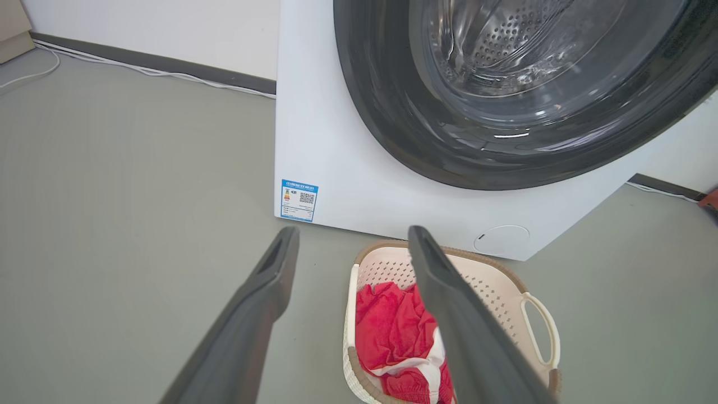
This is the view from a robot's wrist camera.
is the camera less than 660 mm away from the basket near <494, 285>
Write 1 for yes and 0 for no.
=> 1
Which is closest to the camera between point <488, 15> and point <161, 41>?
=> point <488, 15>
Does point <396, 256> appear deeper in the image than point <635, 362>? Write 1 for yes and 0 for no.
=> 0
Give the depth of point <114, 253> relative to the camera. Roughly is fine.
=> 477 mm
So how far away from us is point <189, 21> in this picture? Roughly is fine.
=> 829 mm
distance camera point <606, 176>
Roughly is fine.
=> 444 mm
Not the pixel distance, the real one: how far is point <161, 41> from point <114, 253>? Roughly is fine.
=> 770 mm
